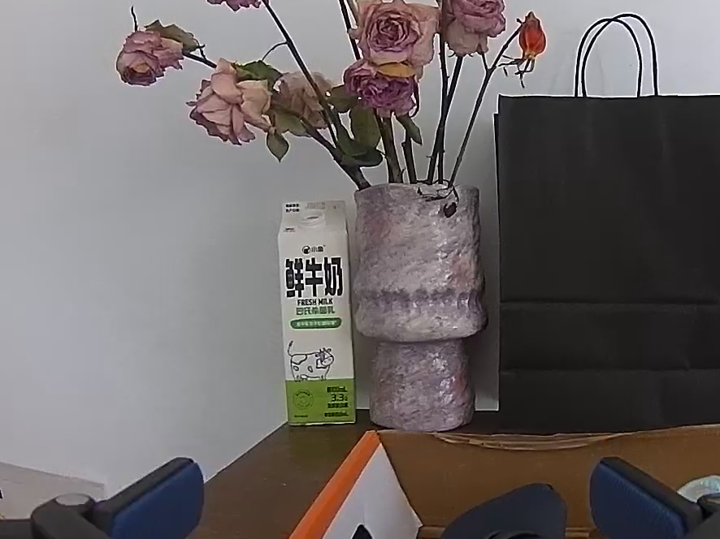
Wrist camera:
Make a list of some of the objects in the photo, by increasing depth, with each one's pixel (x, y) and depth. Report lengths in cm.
dried pink rose: [225, 105]; 47.8 cm
dried pink rose: [378, 90]; 48.0 cm
dried pink rose: [144, 57]; 51.8 cm
stone flower vase: [418, 281]; 56.7 cm
dried pink rose: [292, 92]; 59.2 cm
milk carton: [318, 359]; 62.2 cm

